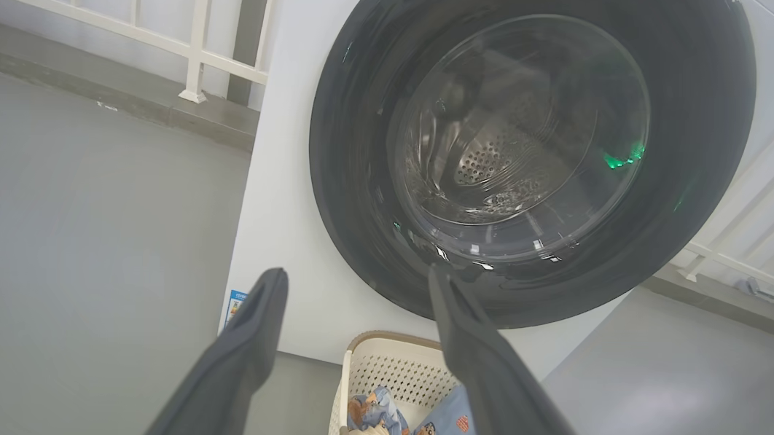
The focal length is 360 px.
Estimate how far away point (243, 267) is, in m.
0.523
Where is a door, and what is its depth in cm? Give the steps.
Pixel: (354, 175)
Edges: (309, 142), (745, 142)
Span in pixels = 745 - 309 = 436 px
Real span ≈ 47.8 cm
Depth = focal length * real span / span in pixels = 360 * 47.8 / 436 = 39.5 cm
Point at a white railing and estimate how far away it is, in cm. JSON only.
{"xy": [194, 44], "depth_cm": 117.6}
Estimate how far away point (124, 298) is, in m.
0.624
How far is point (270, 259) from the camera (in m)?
0.513
